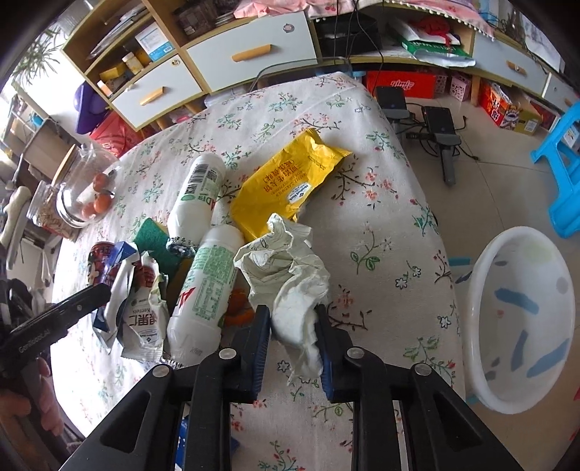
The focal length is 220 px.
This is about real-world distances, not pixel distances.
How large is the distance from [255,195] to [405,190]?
0.134 m

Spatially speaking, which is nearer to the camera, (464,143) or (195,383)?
(195,383)

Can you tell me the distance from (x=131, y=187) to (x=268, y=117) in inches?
9.65

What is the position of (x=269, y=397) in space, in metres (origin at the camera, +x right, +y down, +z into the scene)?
(-0.017, 0.110, 0.147)

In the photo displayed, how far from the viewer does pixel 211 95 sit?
0.613m

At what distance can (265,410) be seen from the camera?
0.143 meters

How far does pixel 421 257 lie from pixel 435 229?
3.2 cm

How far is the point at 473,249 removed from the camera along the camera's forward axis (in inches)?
16.42

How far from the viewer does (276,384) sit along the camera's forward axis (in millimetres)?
150

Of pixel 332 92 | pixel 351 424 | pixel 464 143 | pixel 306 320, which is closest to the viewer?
pixel 306 320

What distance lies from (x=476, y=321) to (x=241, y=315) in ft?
0.623

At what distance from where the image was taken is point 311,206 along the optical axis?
190 millimetres

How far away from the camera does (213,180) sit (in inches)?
7.71

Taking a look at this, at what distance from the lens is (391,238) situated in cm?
16.3

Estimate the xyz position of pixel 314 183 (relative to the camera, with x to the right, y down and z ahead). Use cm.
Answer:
(2.0, -6.3, 18.7)

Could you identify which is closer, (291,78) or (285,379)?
(285,379)

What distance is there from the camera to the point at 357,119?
0.211 metres

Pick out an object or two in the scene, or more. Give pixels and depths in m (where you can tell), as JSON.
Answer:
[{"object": "crumpled paper", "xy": [290, 275]}, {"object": "yellow wrapper", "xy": [286, 181], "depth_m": 0.193}, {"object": "white basin", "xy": [522, 326]}]
